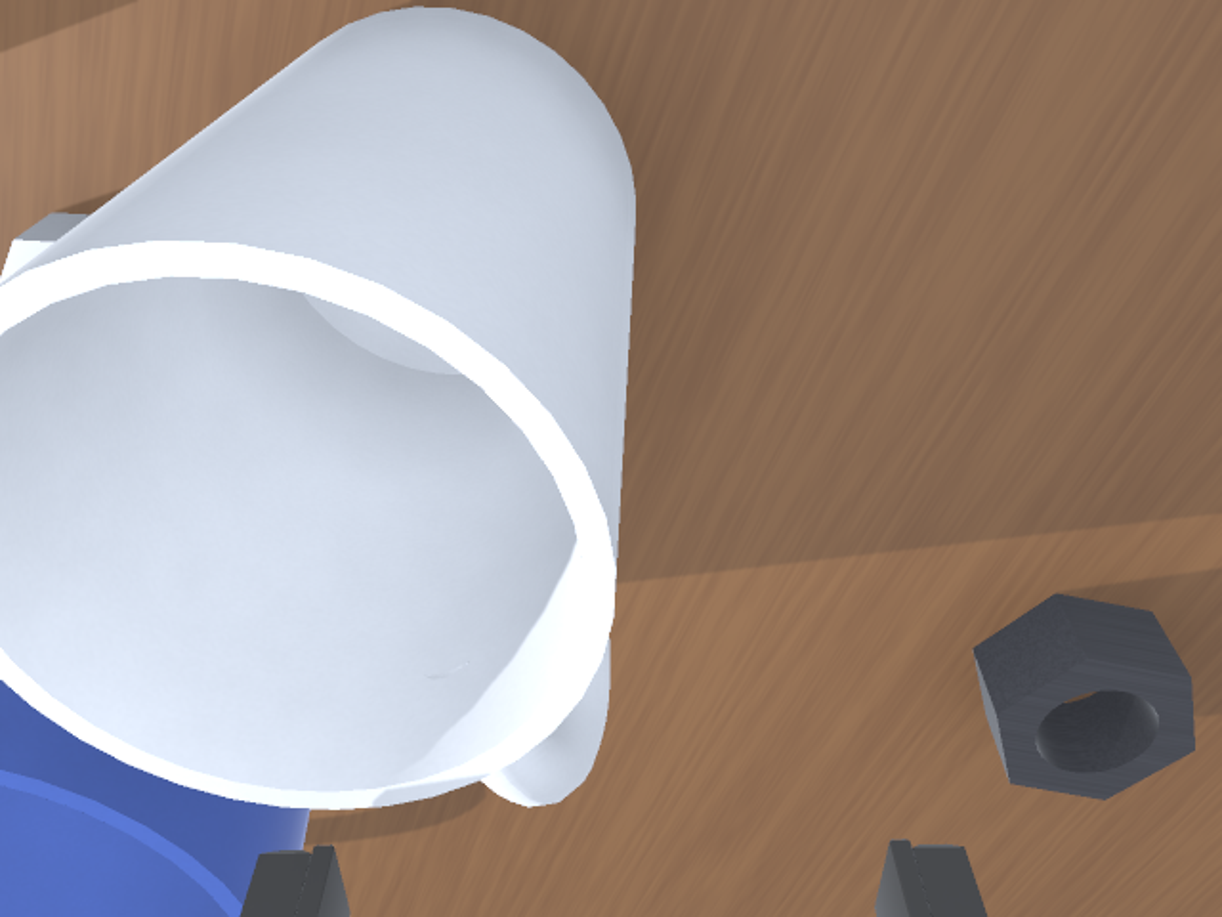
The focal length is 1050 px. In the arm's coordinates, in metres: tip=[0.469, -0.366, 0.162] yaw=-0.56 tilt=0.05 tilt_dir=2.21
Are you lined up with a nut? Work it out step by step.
Nut: pixel (1095, 725)
Where the gripper would land: (632, 408)
Gap right in the image ~ 0.105 m
Gap up in the image ~ -0.076 m
Image right, in the arm's axes = (cos(yaw), sin(yaw)) = (cos(-0.56), sin(-0.56)) = (0.847, -0.531)
Image up, in the arm's axes = (-sin(yaw), cos(yaw)) = (0.531, 0.847)
Move = gap right * image right + gap up * image up = 0.105 * (0.847, -0.531) + (-0.076) * (0.531, 0.847) = (0.049, -0.120) m
Target = tip + move = (0.469, -0.366) + (0.049, -0.120) = (0.518, -0.486) m
Length of the move = sqrt(0.049**2 + (-0.120)**2) = 0.130 m
Lined up (within 0.02 m)? 0.130 >= 0.02, so no
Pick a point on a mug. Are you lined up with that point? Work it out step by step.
Mug: pixel (316, 455)
Where the gripper would land: (632, 408)
Gap right in the image ~ -0.050 m
Gap up in the image ~ 0.014 m, ignoring height (the point only appears below the landing spot because of the viewpoint)
Image right, in the arm's axes = (cos(yaw), sin(yaw)) = (cos(-0.56), sin(-0.56)) = (0.847, -0.531)
Image up, in the arm's axes = (-sin(yaw), cos(yaw)) = (0.531, 0.847)
Move = gap right * image right + gap up * image up = -0.050 * (0.847, -0.531) + 0.014 * (0.531, 0.847) = (-0.035, 0.038) m
Target = tip + move = (0.469, -0.366) + (-0.035, 0.038) = (0.434, -0.328) m
Length of the move = sqrt((-0.035)**2 + 0.038**2) = 0.052 m
Lined up (within 0.02 m)? 0.052 >= 0.02, so no
